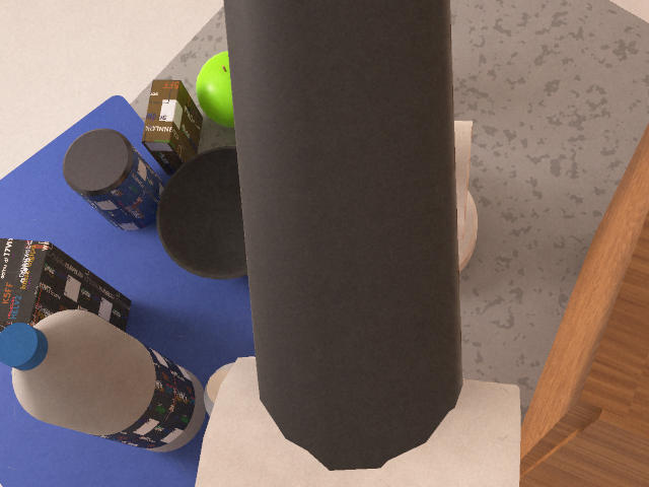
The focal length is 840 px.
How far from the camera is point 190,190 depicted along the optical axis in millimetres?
904

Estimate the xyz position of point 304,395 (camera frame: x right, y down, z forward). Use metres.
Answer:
(-0.007, 0.052, 0.289)

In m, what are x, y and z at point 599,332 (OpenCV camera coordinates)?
(0.109, 0.035, 0.331)

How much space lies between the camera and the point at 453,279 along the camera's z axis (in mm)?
300

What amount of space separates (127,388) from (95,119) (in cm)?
43.5

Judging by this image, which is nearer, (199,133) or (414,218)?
(414,218)

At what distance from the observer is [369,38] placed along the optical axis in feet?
0.849

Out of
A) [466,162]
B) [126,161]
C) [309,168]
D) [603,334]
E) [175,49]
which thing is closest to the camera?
[309,168]

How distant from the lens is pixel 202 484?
29.5 centimetres

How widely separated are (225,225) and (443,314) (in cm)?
63.2

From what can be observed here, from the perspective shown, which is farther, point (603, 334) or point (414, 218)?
point (603, 334)

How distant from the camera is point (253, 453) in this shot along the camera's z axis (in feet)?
0.973

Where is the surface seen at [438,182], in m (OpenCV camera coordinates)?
(0.039, -0.021, 0.282)

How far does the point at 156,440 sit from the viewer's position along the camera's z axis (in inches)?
30.43

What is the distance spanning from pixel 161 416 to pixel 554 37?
0.584 metres

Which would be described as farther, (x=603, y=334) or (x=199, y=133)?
(x=199, y=133)

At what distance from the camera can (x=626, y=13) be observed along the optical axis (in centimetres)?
92.4

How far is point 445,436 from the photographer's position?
29.4 cm

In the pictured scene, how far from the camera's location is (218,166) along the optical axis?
904 millimetres

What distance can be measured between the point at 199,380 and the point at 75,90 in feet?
4.087

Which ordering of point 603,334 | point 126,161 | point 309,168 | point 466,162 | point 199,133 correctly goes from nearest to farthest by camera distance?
1. point 309,168
2. point 603,334
3. point 466,162
4. point 126,161
5. point 199,133

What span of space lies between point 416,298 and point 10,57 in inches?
75.30

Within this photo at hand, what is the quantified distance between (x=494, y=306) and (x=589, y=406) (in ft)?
1.758
